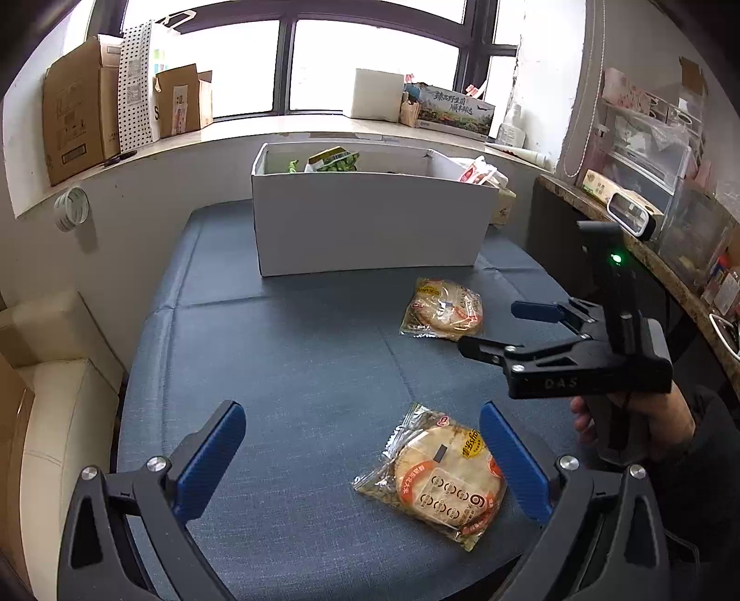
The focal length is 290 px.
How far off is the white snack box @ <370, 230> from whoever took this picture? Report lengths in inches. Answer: 11.9 inches
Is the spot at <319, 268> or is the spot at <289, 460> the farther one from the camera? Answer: the spot at <319, 268>
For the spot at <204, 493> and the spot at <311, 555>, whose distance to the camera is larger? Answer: the spot at <311, 555>
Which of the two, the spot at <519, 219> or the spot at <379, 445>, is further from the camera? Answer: the spot at <519, 219>
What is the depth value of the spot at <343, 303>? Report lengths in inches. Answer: 11.4 inches
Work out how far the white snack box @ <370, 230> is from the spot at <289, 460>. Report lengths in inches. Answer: 9.4 inches
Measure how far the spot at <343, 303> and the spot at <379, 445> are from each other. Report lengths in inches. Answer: 5.9 inches
